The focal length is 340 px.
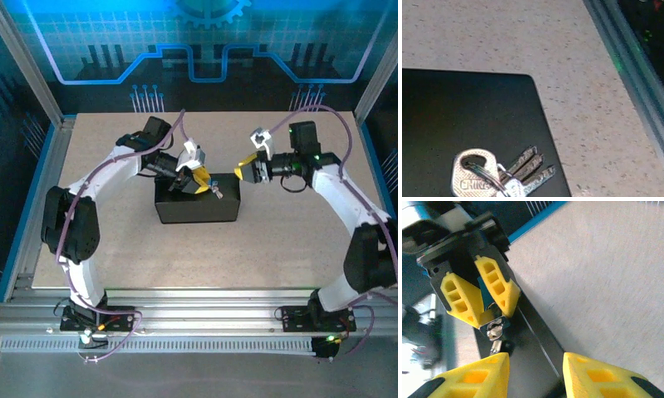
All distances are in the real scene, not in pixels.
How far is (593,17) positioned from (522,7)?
10.8 cm

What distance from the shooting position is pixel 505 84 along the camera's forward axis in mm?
155

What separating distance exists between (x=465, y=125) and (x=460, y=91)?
1.8 centimetres

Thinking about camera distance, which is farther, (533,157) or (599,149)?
(599,149)

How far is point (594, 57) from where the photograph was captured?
46.5 cm

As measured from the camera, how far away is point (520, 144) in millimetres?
133

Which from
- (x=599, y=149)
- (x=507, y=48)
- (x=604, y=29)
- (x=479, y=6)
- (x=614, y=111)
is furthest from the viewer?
(x=604, y=29)

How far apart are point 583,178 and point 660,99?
0.16 meters

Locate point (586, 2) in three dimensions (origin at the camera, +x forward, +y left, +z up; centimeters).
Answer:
(55.5, -8.1, 14.8)

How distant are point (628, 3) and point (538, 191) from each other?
0.48 m

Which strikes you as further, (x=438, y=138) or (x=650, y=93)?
(x=650, y=93)

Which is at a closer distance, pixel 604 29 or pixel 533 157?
pixel 533 157

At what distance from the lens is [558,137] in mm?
367

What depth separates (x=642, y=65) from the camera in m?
0.48

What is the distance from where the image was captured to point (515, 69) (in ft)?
1.37

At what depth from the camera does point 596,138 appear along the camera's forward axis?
14.90 inches

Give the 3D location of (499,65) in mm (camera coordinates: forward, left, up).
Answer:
(415, 41, 40)

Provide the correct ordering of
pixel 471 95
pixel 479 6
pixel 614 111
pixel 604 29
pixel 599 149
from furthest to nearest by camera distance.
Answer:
pixel 604 29 → pixel 479 6 → pixel 614 111 → pixel 599 149 → pixel 471 95

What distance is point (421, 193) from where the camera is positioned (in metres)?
0.11

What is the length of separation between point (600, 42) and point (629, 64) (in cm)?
4.8

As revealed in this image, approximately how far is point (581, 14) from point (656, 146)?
22.4 cm

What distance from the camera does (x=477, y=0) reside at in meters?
0.49

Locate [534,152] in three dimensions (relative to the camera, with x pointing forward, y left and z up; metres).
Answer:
(0.128, 0.000, -0.020)
